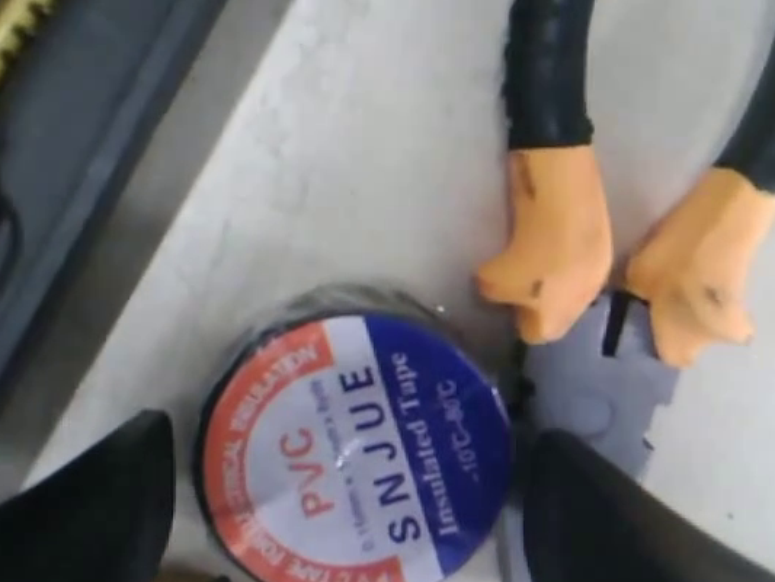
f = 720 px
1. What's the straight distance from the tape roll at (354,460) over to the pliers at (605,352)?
4.6 centimeters
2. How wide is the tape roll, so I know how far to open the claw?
5.0 centimeters
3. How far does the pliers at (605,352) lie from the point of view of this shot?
12.1 centimeters
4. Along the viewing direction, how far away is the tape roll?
11.8 centimeters
